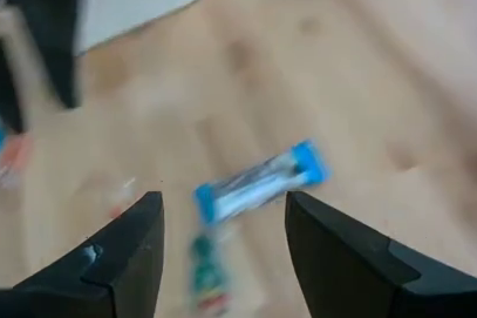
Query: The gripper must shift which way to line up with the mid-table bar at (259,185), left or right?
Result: Right.
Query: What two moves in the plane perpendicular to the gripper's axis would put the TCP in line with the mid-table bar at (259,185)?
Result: Right: 3.3 centimetres / down: 6.9 centimetres.
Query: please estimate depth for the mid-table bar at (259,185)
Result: 27.8 centimetres.
